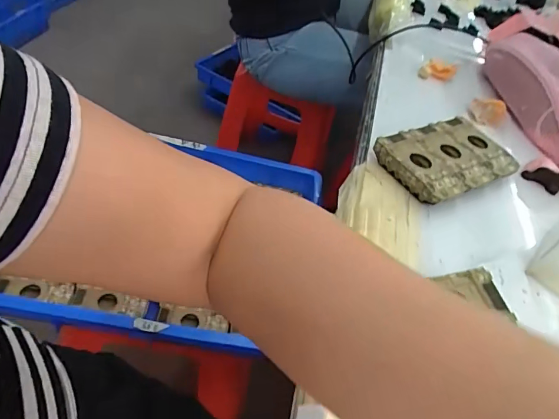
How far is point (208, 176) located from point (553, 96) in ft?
1.665

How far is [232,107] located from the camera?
4.667 feet

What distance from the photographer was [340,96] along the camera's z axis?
1.082 m

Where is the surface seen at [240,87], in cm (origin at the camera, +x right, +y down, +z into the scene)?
(-11.7, -36.2, 124.9)

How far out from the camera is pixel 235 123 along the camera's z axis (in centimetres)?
149.0

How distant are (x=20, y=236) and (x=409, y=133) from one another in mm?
406

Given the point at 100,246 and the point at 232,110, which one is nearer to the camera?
the point at 100,246

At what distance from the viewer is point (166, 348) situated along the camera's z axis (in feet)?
2.059

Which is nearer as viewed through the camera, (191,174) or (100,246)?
(100,246)

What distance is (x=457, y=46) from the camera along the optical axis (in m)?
0.722

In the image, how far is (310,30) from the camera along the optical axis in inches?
37.81

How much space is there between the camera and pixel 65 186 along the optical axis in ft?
0.530

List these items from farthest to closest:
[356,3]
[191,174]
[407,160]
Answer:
1. [356,3]
2. [407,160]
3. [191,174]

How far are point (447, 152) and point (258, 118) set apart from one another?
3.535 ft

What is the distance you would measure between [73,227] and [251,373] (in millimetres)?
586

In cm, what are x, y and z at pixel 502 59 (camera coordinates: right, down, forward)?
(32.9, -22.1, 62.1)

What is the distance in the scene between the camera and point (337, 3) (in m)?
1.020

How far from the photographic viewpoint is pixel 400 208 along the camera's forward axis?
427 millimetres

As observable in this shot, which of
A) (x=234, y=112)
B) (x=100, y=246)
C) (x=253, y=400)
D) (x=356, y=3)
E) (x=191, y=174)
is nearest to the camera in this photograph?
(x=100, y=246)

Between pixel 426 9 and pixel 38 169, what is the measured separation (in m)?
0.853

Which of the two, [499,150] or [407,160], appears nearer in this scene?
[407,160]

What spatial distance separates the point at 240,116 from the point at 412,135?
1041 mm

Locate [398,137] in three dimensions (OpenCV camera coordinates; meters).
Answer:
(0.130, -0.078, 0.459)
